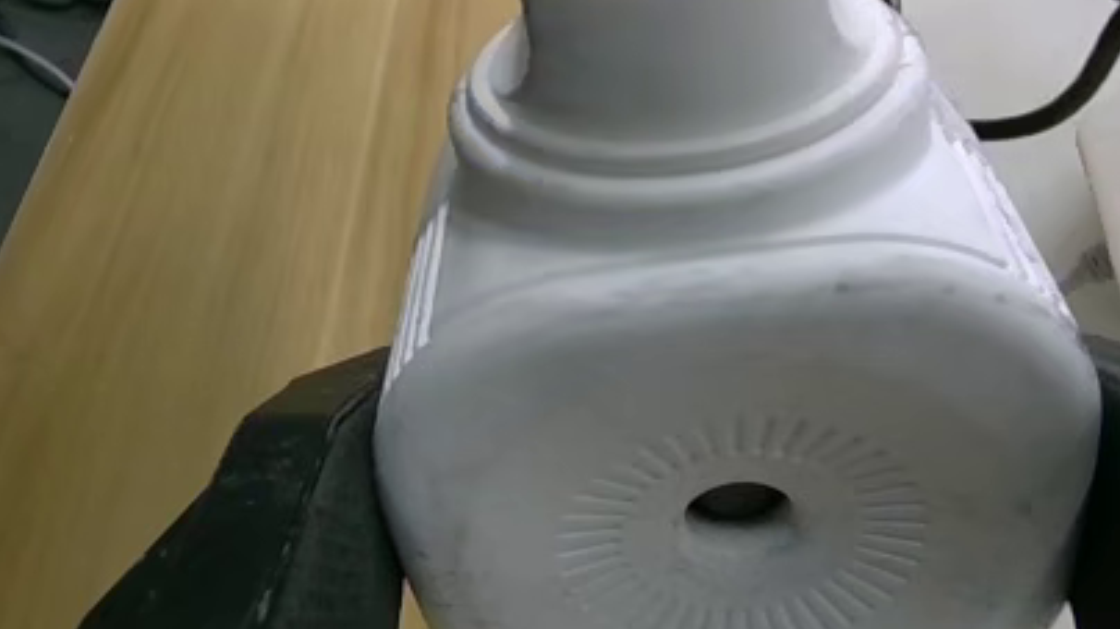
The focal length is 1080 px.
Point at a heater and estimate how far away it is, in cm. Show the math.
Location: (744, 422)
Opposite edges: (450, 148), (1057, 292)
Apparent size = √((1057 − 450)² + (292 − 148)²) = 624 px
Physical size ≈ 4.6 cm
Distance = focal length × physical size ÷ apparent size = 1080 × 4.6 ÷ 624 = 8.0 cm
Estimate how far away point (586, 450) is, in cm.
7.9
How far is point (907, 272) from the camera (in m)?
0.073
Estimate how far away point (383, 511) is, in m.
0.087
